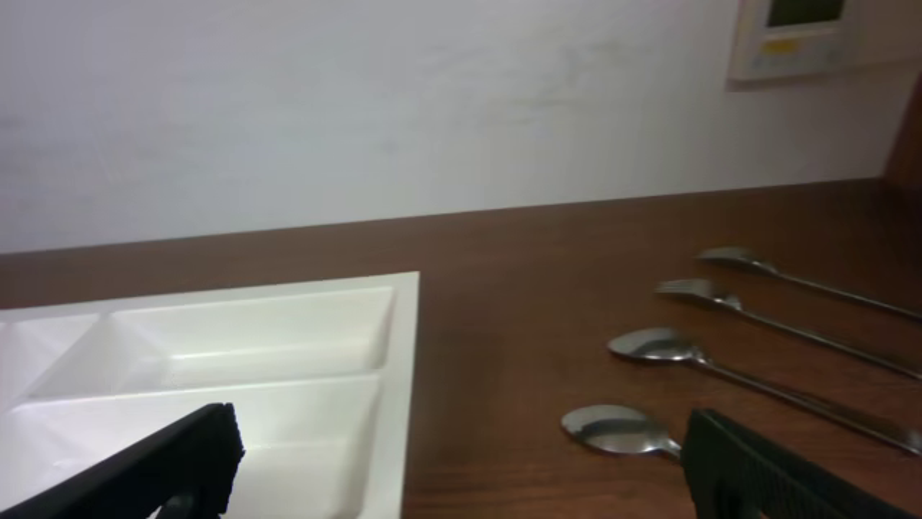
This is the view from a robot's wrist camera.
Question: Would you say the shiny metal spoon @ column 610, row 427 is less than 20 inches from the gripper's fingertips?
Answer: yep

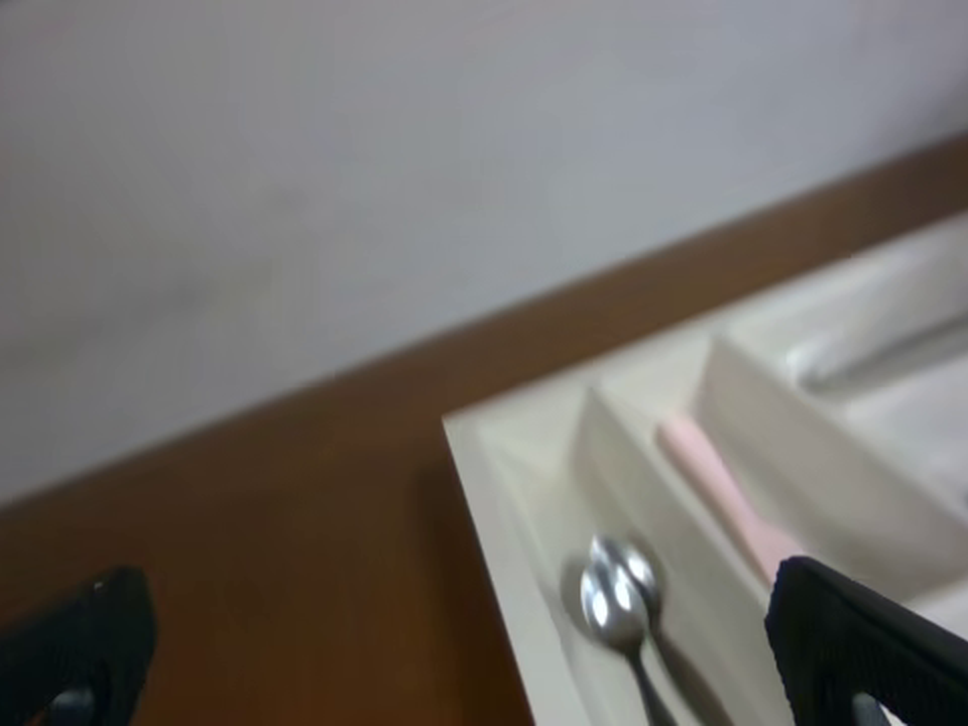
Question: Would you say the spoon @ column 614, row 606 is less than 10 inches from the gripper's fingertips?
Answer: yep

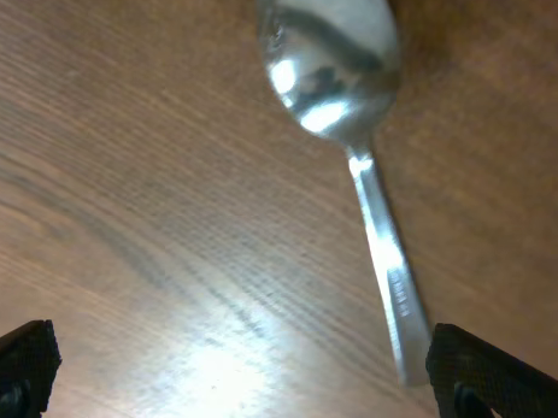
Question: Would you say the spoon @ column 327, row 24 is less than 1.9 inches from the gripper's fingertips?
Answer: nope

